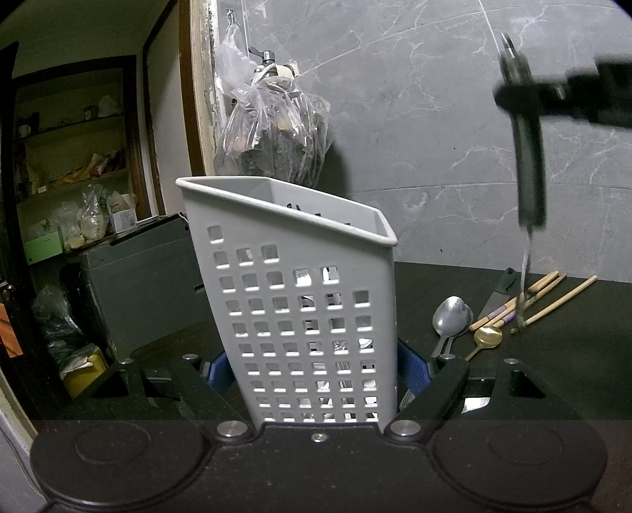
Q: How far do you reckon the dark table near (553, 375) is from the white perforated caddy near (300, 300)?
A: Around 22.4 centimetres
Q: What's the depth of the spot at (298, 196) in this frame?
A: Around 19.7 centimetres
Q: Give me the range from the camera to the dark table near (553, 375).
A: Around 17.5 centimetres
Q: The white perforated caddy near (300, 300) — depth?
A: Around 10.1 centimetres
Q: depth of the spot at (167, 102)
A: Around 117.5 centimetres
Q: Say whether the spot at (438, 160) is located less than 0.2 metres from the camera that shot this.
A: No
